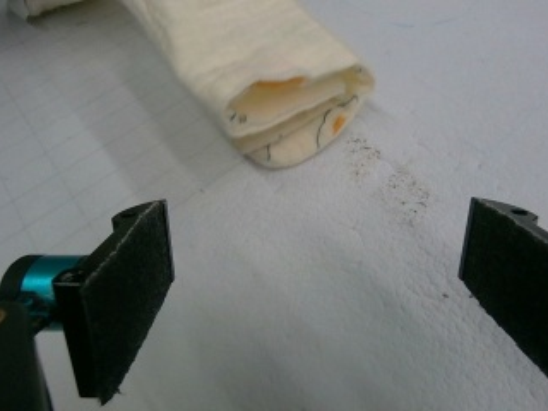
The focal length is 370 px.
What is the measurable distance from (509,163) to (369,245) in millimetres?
76

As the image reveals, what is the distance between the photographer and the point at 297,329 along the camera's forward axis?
132mm

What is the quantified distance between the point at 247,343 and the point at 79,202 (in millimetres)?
105

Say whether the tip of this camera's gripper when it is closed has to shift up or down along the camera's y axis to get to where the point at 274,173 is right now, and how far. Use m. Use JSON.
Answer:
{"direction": "up", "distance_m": 0.021}

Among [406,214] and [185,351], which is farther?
[406,214]

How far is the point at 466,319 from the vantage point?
127 mm

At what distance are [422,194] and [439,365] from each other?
0.069m

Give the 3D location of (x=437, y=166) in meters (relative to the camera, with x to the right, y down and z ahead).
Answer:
(0.073, -0.017, 0.164)

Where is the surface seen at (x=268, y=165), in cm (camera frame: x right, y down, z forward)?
(-0.3, -1.9, 17.4)

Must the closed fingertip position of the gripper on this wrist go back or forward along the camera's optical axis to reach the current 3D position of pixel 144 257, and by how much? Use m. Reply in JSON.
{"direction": "back", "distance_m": 0.023}

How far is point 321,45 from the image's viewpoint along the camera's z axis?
162 mm

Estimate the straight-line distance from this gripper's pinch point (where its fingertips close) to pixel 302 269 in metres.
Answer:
0.037

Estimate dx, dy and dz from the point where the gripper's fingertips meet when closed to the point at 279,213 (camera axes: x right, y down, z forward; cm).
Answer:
(-0.7, -0.3, 4.7)

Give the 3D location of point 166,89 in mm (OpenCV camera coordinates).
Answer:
(-61, -66, 213)

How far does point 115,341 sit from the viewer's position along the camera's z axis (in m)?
0.074

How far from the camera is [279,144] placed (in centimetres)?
17.8

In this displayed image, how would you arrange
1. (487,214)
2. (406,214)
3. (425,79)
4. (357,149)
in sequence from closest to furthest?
(487,214) < (406,214) < (357,149) < (425,79)

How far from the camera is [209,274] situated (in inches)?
5.79

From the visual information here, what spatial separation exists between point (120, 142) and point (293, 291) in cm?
12.1

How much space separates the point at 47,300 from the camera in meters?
0.070

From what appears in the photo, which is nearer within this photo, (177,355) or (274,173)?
(177,355)

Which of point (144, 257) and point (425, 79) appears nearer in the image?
point (144, 257)

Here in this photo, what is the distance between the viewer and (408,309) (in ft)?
0.432

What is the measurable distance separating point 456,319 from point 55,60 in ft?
0.888

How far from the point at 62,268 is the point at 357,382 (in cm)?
9.5

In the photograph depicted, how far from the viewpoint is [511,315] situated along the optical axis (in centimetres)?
8.1

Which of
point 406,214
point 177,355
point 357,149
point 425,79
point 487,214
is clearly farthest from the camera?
point 425,79
